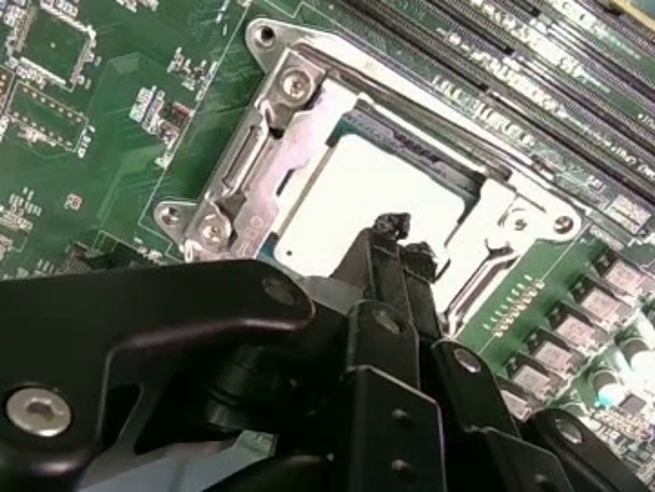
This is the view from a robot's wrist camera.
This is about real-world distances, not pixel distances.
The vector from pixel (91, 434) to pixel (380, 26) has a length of 13.4 cm.
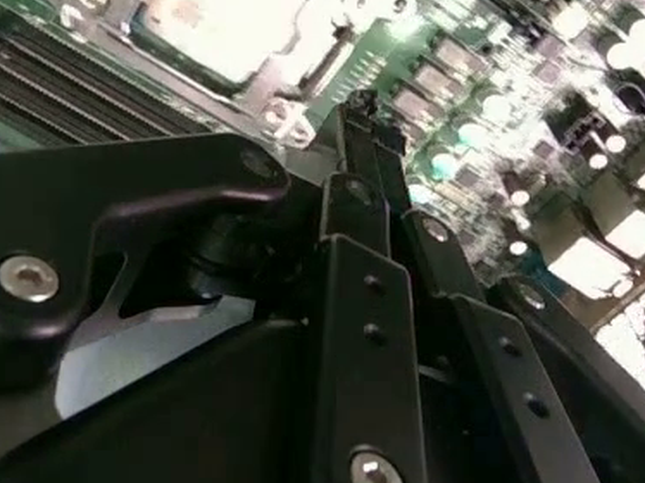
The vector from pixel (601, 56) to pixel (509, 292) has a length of 13.0 cm.
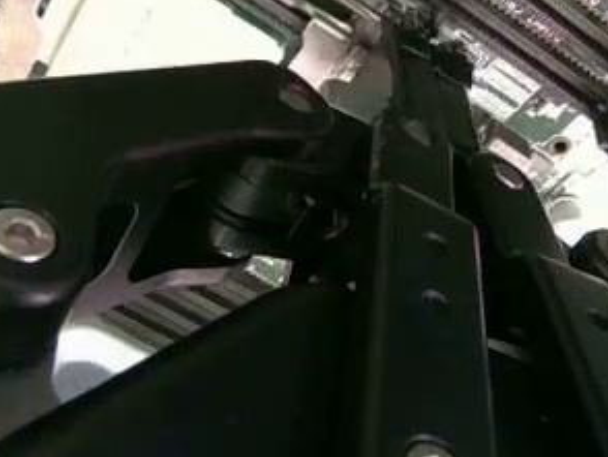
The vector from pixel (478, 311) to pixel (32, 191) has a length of 4.5 cm.
